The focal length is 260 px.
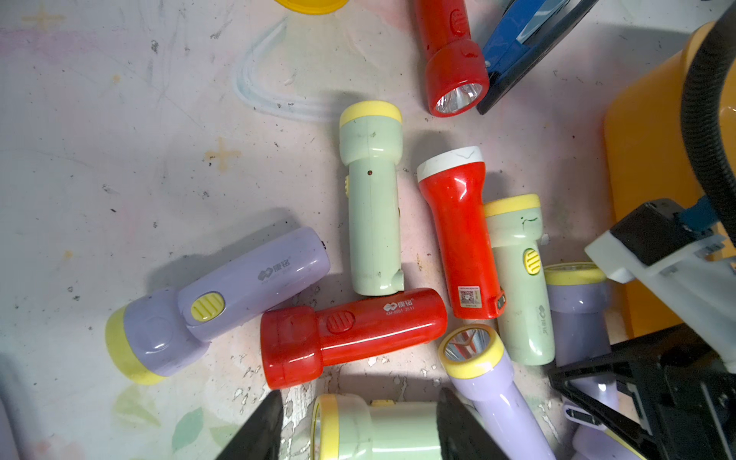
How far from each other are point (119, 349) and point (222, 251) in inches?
2.93

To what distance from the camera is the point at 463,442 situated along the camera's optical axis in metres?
0.07

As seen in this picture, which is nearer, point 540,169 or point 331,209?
point 331,209

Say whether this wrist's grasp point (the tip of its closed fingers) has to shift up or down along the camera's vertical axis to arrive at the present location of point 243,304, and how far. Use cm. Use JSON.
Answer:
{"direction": "up", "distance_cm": 1.9}

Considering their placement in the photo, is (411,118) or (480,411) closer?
(480,411)

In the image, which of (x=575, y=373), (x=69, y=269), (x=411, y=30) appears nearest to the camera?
(x=69, y=269)

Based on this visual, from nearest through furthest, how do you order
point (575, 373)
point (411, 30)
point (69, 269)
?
point (69, 269), point (575, 373), point (411, 30)

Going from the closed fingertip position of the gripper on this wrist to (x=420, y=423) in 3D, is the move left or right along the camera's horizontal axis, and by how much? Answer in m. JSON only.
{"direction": "right", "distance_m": 0.041}

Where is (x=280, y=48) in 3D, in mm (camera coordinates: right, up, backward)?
(-63, 146, -204)

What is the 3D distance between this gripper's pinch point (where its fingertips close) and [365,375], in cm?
11.3

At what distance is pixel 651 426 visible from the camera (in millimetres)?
145

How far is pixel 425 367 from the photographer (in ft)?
0.69

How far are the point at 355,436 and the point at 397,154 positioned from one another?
0.17 metres

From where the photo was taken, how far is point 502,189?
237 mm

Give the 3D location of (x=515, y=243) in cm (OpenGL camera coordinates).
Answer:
(11.7, 0.2, -19.3)

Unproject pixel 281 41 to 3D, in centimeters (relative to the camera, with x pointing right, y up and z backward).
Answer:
(-6.2, 15.2, -20.4)

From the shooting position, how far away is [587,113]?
264mm

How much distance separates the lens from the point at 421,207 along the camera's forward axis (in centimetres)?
21.9

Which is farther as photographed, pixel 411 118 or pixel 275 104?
pixel 411 118

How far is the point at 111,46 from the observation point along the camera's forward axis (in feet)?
0.59

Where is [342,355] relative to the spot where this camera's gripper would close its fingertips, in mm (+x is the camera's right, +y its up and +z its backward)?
(-11, -14, -66)

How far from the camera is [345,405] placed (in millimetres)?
165

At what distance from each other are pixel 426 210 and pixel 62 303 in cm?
25.9

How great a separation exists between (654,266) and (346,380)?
0.20 meters

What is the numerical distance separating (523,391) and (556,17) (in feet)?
1.03

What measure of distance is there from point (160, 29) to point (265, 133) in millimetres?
99

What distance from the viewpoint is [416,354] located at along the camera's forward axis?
0.687ft
